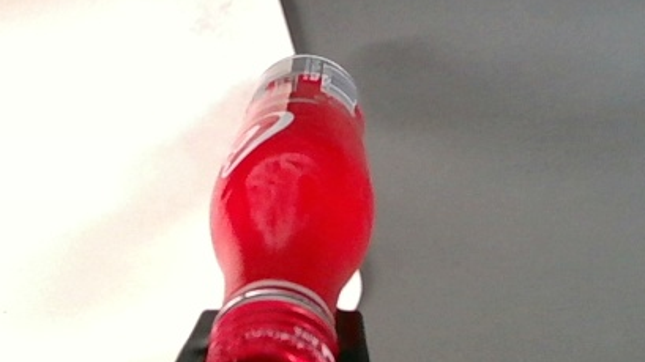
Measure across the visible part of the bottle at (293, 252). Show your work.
True size ≈ 4.0 cm
Endpoints: (212, 236), (359, 265)
Apparent size = √((359 − 212)² + (265 − 236)²) = 150 px
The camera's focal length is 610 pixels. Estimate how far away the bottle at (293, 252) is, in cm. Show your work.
Distance = focal length × true size ÷ apparent size = 610 × 4.0 ÷ 150 = 16.3 cm
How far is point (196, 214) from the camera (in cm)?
38.4
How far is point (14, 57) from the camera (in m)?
0.360
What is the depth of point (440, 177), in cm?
37.5
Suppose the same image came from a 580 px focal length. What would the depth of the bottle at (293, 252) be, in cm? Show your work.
Distance = focal length × true size ÷ apparent size = 580 × 4.0 ÷ 150 = 15.5 cm
